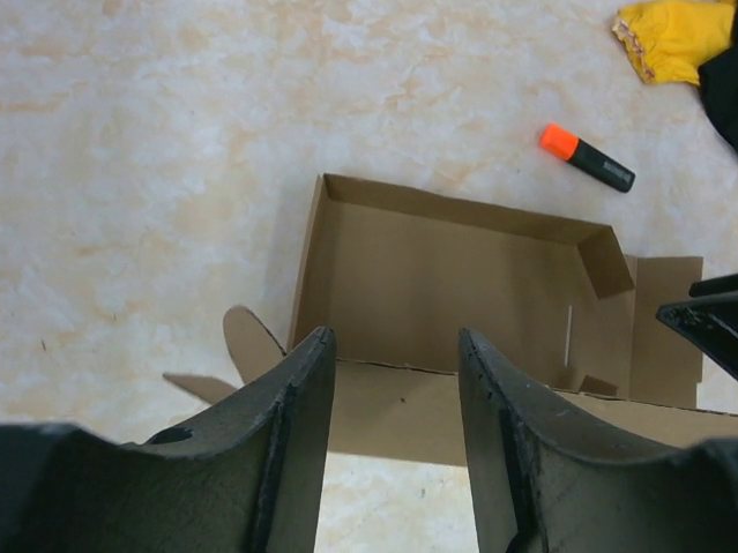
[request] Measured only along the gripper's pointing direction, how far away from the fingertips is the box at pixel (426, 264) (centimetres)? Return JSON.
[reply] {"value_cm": 22.5}
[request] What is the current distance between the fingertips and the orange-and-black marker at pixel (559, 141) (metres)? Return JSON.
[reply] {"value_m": 0.406}
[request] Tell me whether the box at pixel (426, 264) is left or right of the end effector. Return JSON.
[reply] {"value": "right"}
